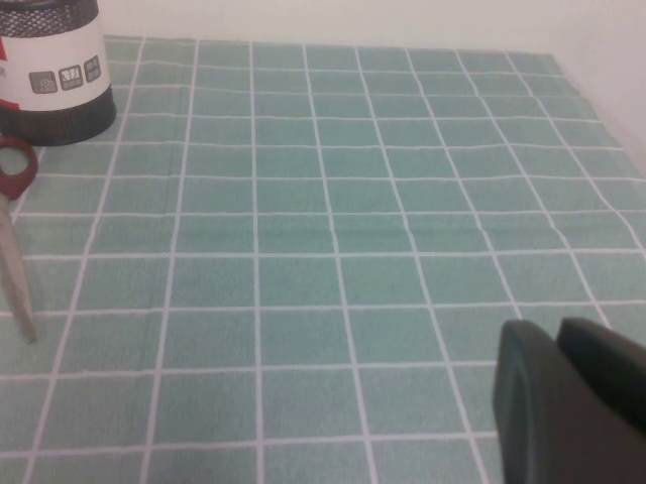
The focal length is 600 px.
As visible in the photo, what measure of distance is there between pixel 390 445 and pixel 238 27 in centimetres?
41.2

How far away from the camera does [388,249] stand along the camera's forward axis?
0.375 metres

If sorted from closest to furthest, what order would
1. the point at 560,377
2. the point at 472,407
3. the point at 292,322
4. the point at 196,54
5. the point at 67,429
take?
the point at 560,377 → the point at 67,429 → the point at 472,407 → the point at 292,322 → the point at 196,54

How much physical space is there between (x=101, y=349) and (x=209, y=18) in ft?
1.159

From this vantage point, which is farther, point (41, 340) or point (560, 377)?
point (41, 340)

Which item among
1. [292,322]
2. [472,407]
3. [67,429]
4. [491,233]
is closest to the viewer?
[67,429]

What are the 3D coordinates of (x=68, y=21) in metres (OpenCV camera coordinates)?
(-0.151, -0.140, 0.376)

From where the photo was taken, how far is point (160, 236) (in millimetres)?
365

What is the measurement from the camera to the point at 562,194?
43.2 centimetres

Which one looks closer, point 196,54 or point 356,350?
point 356,350

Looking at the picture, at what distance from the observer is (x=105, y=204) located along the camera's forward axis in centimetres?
38.2

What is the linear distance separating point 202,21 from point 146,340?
34.6cm

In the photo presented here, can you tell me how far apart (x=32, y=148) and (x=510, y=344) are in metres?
0.372

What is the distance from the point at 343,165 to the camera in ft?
1.426

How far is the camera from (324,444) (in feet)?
0.911

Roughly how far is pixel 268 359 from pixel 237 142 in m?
0.193

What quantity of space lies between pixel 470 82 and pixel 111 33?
323 mm

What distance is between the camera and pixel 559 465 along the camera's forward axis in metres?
0.069

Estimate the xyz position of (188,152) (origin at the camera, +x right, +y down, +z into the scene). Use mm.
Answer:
(-89, -68, 429)

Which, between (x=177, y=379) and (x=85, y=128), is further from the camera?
(x=85, y=128)

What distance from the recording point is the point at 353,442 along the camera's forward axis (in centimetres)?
28.0

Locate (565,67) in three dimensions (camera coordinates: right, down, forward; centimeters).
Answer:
(24.8, -18.0, 60.4)

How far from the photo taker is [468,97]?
1.709 feet
